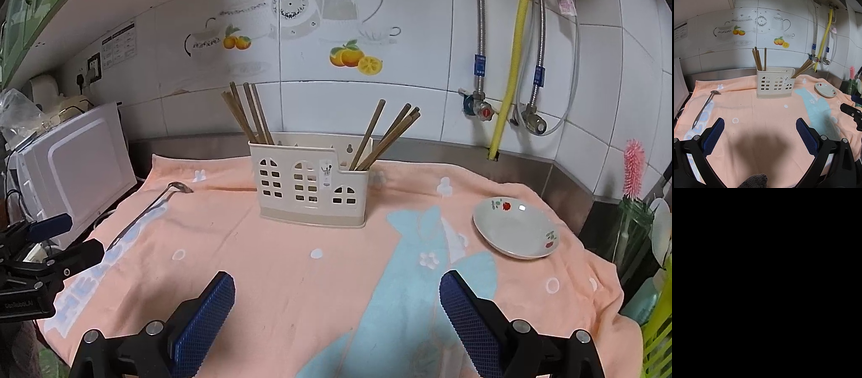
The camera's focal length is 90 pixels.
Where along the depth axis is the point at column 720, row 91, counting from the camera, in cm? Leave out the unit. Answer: 44.0
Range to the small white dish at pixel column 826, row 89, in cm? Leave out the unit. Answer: 57.0
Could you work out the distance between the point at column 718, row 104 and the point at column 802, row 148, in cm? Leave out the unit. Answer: 38.2
